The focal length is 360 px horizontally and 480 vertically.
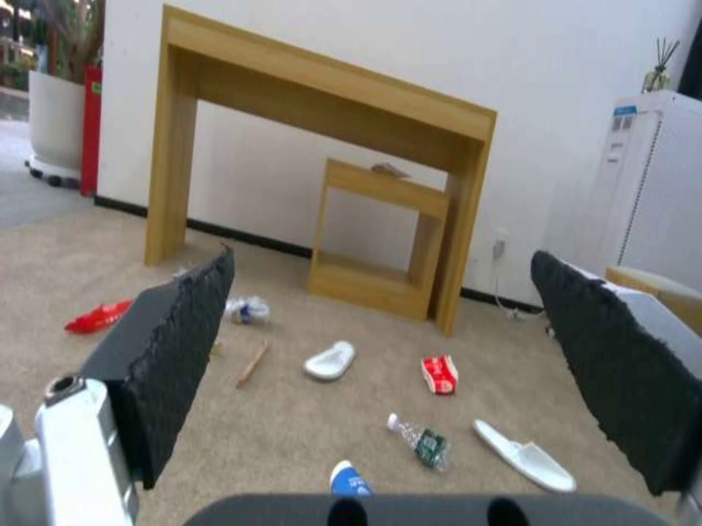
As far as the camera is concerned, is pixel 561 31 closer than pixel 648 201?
No

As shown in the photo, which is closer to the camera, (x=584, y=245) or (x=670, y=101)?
(x=670, y=101)

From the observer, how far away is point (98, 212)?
1924 millimetres

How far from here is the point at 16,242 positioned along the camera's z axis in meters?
1.358

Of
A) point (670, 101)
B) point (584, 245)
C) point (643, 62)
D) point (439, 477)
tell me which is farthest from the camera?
point (643, 62)

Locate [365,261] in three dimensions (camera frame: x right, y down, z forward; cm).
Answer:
(8.8, -0.7, 219.7)

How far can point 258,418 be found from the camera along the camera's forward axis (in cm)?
86.2

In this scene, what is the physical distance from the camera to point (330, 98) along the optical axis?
5.660ft

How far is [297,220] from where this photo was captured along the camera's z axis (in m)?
2.132

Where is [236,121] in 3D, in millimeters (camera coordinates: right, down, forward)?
(-663, -613, 2026)

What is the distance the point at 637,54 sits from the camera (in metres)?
2.121

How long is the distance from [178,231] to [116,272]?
43.6cm

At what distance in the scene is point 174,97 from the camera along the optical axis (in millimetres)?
1464

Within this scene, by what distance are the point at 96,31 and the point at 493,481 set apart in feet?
9.084

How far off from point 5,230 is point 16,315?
27.63 inches

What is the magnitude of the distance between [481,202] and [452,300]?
0.795m

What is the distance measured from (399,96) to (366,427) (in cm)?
101.4

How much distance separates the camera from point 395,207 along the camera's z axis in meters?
2.163

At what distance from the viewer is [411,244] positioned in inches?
86.74

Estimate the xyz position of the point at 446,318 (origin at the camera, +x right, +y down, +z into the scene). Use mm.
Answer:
(443, 194, 1630)

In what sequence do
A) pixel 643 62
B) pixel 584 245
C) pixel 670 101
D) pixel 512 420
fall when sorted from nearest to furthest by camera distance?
pixel 512 420 < pixel 670 101 < pixel 584 245 < pixel 643 62

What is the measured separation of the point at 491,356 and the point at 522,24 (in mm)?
1488

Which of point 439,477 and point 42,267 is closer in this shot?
point 439,477
